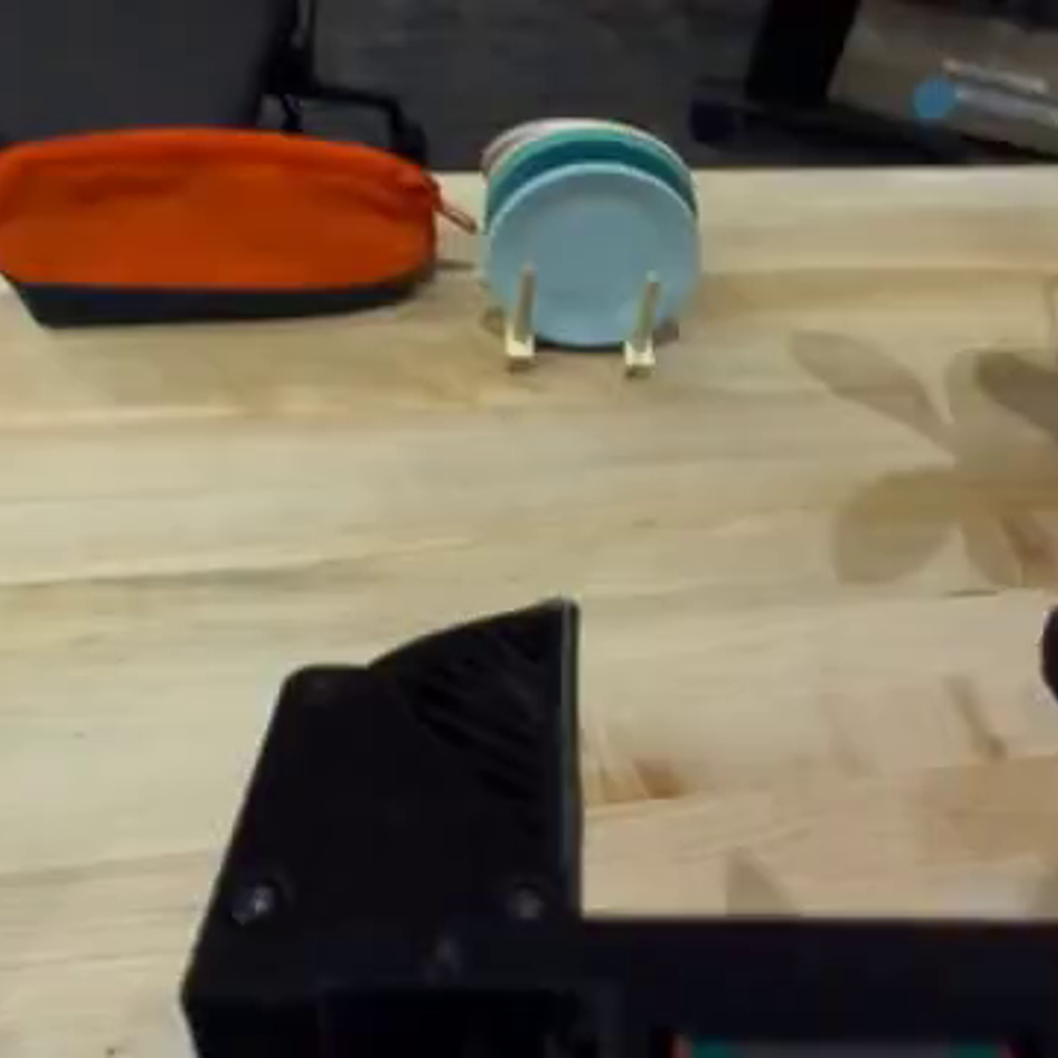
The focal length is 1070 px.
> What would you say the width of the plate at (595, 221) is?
~110 millimetres
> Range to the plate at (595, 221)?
~549 millimetres
